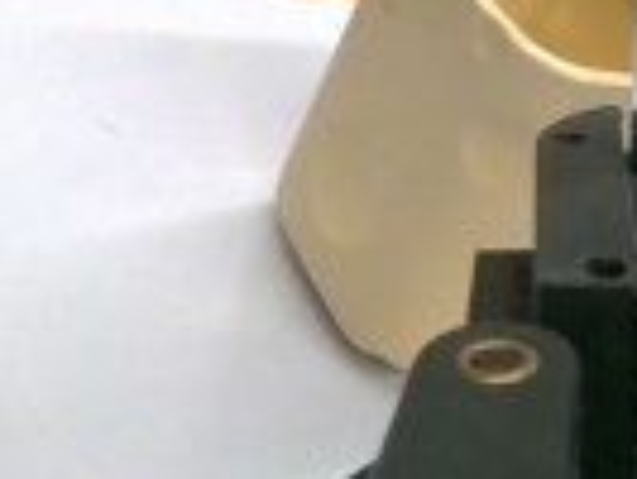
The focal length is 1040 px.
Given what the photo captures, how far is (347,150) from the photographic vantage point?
282 millimetres

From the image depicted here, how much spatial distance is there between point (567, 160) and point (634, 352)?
2.6cm

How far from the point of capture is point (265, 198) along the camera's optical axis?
337 mm

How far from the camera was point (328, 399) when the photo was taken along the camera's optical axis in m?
0.285

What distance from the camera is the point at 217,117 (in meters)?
0.362

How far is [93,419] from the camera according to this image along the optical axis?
25.8cm

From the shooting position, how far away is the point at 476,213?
25.4cm

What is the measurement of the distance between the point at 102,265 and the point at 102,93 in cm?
7.7

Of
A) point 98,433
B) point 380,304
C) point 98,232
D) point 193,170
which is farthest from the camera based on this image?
point 193,170

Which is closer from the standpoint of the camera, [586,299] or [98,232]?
[586,299]

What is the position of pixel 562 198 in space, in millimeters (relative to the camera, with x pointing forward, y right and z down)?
(90, 21, -3)

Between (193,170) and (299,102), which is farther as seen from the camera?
(299,102)

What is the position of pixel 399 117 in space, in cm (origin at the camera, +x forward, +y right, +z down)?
(26.3, 2.1, -3.1)

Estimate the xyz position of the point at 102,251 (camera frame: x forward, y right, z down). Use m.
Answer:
(0.299, -0.055, 0.002)

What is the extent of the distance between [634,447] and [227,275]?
232mm

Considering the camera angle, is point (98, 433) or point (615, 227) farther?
point (98, 433)

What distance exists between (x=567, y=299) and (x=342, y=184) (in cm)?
21.0

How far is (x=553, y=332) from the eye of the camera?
0.259 ft

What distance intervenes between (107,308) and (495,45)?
0.121 m

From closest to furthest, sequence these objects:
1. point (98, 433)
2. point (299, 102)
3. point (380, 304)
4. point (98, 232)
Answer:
point (98, 433) < point (380, 304) < point (98, 232) < point (299, 102)

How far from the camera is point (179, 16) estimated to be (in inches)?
15.77

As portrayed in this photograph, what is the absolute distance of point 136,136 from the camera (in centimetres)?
33.9
